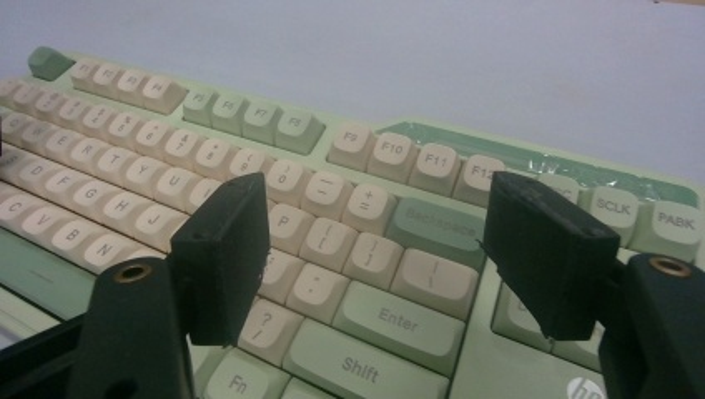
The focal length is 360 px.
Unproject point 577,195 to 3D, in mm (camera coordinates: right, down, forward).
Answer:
(81, -1, 129)

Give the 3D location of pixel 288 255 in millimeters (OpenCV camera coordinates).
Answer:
(-24, 21, 135)

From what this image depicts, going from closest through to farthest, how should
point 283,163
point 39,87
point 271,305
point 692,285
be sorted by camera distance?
point 692,285 < point 271,305 < point 283,163 < point 39,87

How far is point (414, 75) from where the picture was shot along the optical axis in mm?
243

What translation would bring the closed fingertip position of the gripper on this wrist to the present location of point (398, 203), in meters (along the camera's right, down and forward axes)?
(0.009, -0.005, 0.031)

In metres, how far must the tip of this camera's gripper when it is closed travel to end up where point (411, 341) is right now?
0.039

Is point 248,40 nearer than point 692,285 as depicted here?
No

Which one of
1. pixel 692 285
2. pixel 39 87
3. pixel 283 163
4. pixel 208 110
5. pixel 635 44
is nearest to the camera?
pixel 692 285

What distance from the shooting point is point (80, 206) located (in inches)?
6.20

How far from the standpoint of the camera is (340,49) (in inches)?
10.55

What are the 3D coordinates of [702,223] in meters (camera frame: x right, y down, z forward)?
(0.117, 0.008, 0.120)

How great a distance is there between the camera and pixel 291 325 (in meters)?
0.120

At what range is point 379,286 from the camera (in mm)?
127

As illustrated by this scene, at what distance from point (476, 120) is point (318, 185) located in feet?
0.384

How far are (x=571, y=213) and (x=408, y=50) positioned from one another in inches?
8.52

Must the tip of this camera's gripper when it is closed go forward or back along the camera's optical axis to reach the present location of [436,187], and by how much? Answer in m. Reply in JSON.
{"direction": "forward", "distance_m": 0.033}

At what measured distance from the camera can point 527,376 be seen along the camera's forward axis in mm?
110

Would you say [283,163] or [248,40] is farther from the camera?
[248,40]

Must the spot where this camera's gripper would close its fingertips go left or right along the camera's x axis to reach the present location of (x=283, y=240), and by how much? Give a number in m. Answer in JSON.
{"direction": "left", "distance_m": 0.035}

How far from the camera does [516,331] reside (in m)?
0.113

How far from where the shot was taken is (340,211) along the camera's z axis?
5.65 inches

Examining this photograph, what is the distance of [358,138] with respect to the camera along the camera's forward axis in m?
0.155

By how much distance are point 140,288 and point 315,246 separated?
2.96 inches

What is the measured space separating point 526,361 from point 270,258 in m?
0.092

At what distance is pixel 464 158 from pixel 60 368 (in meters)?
0.139

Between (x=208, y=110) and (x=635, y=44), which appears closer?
(x=208, y=110)

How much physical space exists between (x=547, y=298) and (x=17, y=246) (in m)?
0.194
